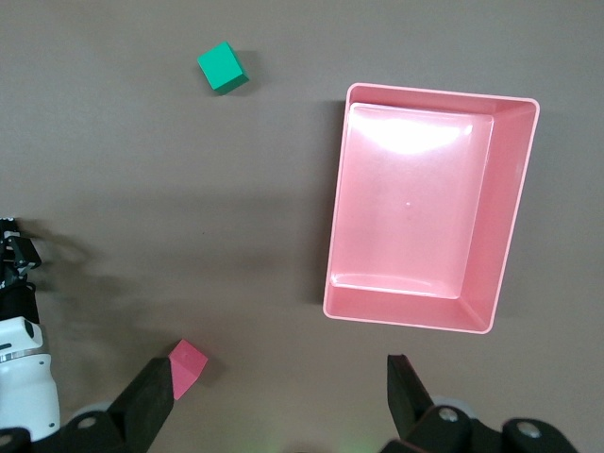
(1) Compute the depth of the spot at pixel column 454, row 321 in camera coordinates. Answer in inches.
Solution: 21.5 in
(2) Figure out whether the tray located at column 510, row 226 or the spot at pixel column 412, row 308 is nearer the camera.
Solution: the tray located at column 510, row 226
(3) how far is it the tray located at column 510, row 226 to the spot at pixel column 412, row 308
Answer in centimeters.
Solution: 18.7 cm
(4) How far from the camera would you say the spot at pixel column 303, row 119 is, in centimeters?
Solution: 56.5 cm
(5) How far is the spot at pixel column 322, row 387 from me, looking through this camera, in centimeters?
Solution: 66.7 cm
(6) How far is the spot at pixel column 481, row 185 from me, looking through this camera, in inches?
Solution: 22.5 in
